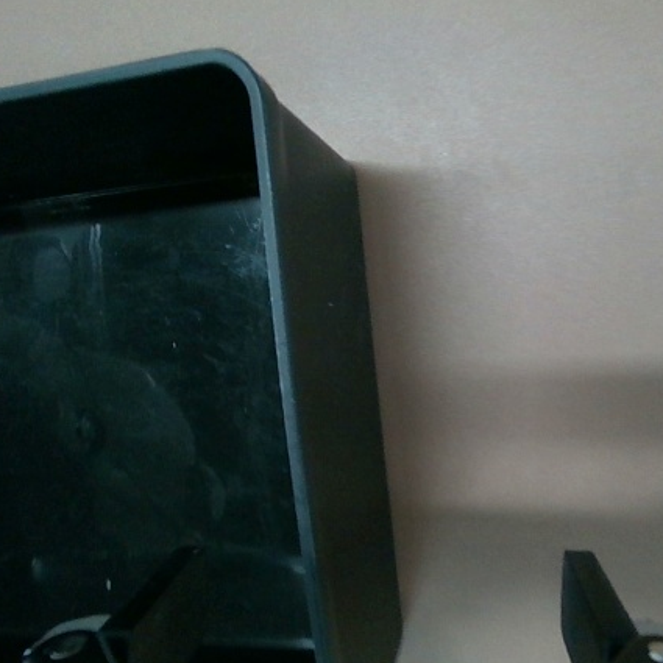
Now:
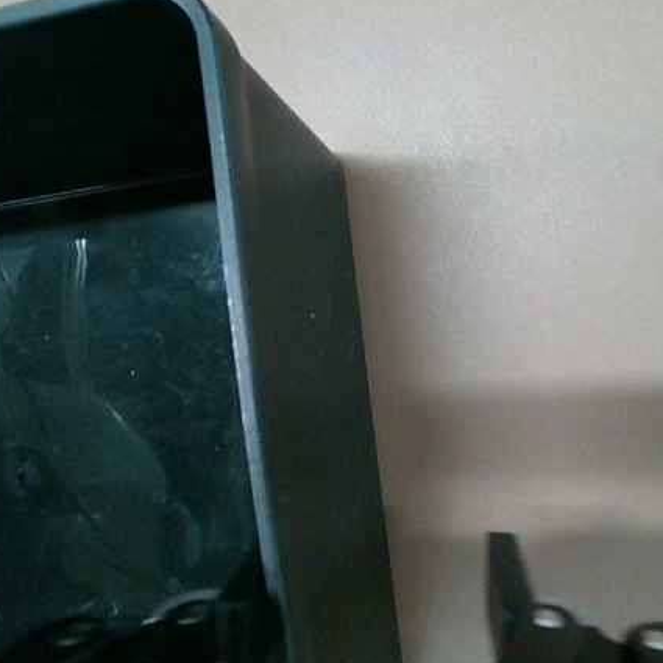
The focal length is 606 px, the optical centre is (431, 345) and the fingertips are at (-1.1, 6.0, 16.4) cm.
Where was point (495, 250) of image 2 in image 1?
[483, 248]
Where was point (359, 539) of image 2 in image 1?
[369, 508]
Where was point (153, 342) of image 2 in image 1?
[192, 319]
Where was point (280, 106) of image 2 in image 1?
[308, 136]
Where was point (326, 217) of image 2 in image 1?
[343, 221]
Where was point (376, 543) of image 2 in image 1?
[382, 507]
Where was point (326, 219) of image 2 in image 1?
[343, 223]
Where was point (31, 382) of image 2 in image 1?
[86, 351]
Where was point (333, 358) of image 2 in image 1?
[346, 339]
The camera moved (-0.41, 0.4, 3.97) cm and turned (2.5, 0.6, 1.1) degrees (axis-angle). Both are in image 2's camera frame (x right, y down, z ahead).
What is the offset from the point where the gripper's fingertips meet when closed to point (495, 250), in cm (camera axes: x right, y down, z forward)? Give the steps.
In image 1: (483, 248)
Lens distortion: small
Corrected for the turn = (483, 248) rotated by (-2.5, -0.6, -1.1) degrees = (475, 274)
Disparity in y = 274 - 250 = 24 px
Pixels from centre = 274 - 345 = -71 px
Depth = (focal length * move down - pixels from centre * move ahead) / disparity = (606 * 0.4 - (-71) * 3.97) / 24 = (242.4 - (-281.87)) / 24 = 524.27 / 24 = 21.8 cm
Right of the camera = (x - centre x) * depth / focal length = (495 - 431) * 21.8 / 606 = 2.3 cm
Down from the camera = (y - centre y) * depth / focal length = (250 - 345) * 21.8 / 606 = -3.4 cm
Offset = (right, down, depth) - fingertips = (2.3, -3.4, 21.8) - (-1.1, 6.0, 16.4) = (3.4, -9.4, 5.4) cm
If I closed now, would that point be between the fingertips? no
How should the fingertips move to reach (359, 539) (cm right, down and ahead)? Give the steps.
In image 1: (369, 508)
Lens distortion: small
Corrected for the turn = (369, 508) rotated by (-2.5, -0.6, -1.1) degrees = (365, 538)
Disparity in x = 365 - 359 = 6 px, too small to triangulate
Depth ~ 18.8 cm
Right of the camera = (x - centre x) * depth / focal length = (359 - 431) * 18.8 / 606 = -2.2 cm
Down from the camera = (y - centre y) * depth / focal length = (539 - 345) * 18.8 / 606 = 6.0 cm
Offset = (right, down, depth) - fingertips = (-2.2, 6.0, 18.8) - (-1.1, 6.0, 16.4) = (-1.1, 0.0, 2.4) cm
If I closed now, would that point be between the fingertips? no
